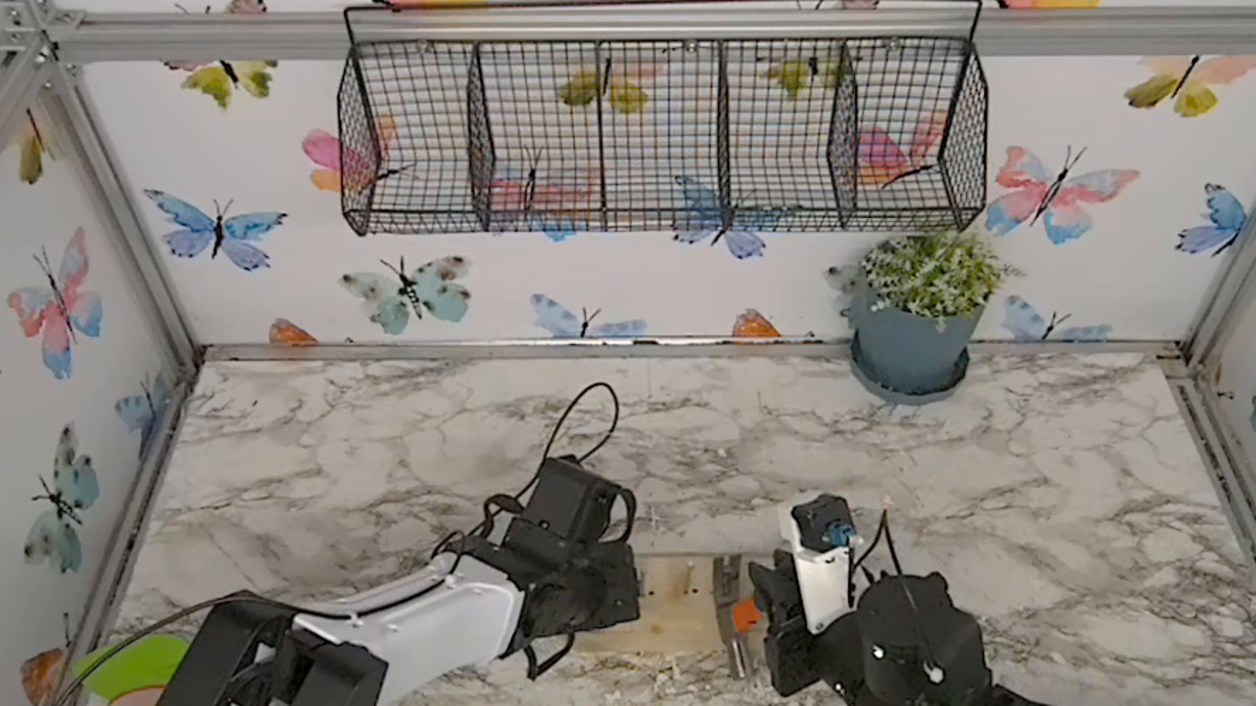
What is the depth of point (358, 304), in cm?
123.2
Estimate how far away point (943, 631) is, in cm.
61.6
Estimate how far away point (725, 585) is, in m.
0.95
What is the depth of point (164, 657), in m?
1.00
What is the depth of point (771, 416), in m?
1.18
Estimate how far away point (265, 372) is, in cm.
122.6
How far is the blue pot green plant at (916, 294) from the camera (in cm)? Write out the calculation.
True size ≈ 14.0 cm
Opposite edges: (854, 267), (979, 320)
Size in pixels = √((979 − 854)² + (320 − 267)²) = 136 px
Focal length ≈ 1070 px
Depth = focal length × true size / size in pixels = 1070 × 14.0 / 136 = 110.1 cm
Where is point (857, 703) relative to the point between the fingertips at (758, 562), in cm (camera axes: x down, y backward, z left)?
7.9, 13.0, -5.1
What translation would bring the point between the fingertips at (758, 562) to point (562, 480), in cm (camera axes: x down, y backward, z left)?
-6.5, 5.2, 14.8
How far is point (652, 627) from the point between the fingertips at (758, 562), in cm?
17.3
